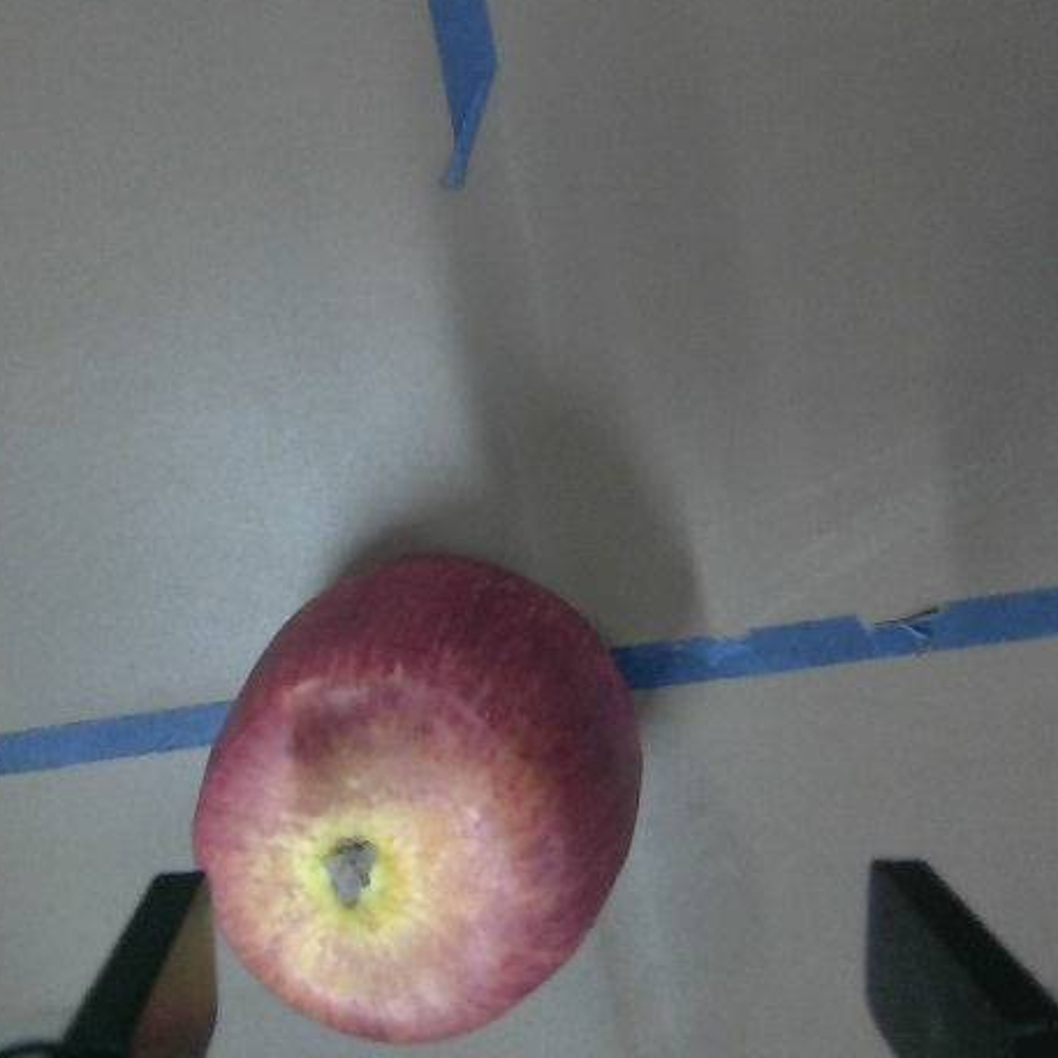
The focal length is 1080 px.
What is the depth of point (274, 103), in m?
0.20
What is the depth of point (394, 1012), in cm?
17.0
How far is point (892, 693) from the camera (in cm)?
21.1
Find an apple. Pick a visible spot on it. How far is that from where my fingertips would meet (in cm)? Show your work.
Where the fingertips would meet: at (533, 890), depth: about 16.0 cm
Apple: at (420, 797), depth: about 16.4 cm
Forward = object depth - fingertip depth = 16.4 - 16.0 = 0.4 cm
Right of the fingertips: about -1.7 cm
Down from the fingertips: about -1.3 cm
Total distance = sqrt(forward^2 + right^2 + down^2) = sqrt(0.4^2 + (-1.7)^2 + (-1.3)^2) = 2.2 cm
